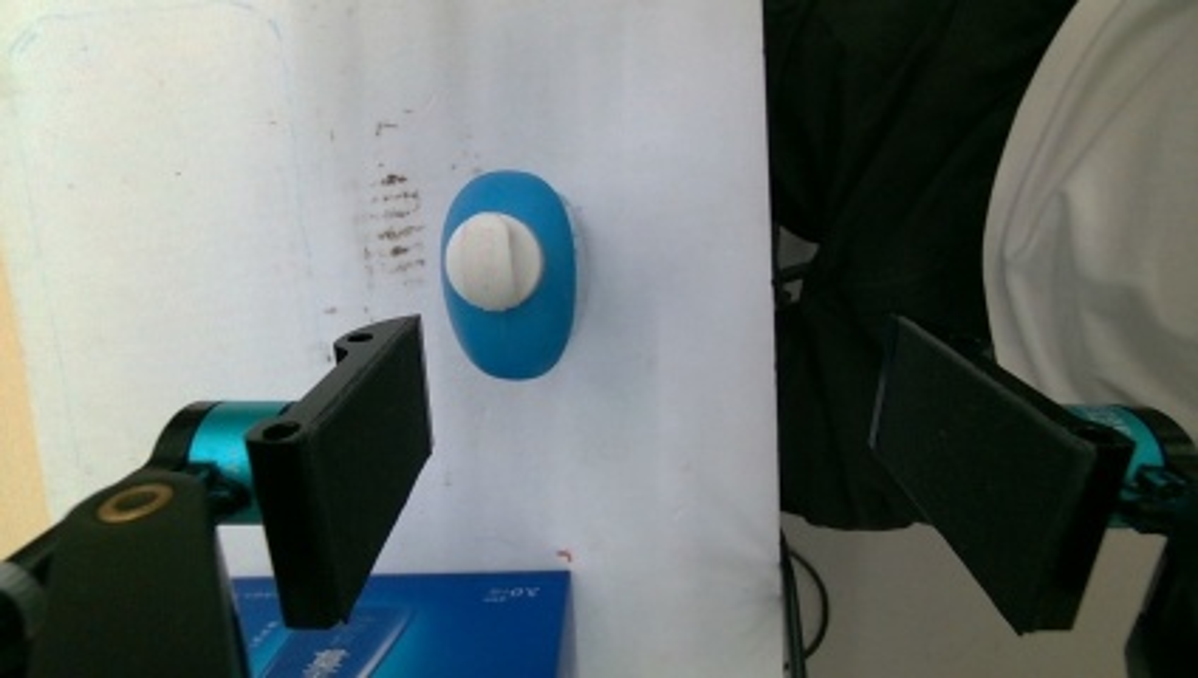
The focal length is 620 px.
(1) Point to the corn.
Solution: no corn visible
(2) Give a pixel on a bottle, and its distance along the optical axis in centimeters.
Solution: column 512, row 292, 21.0 centimeters
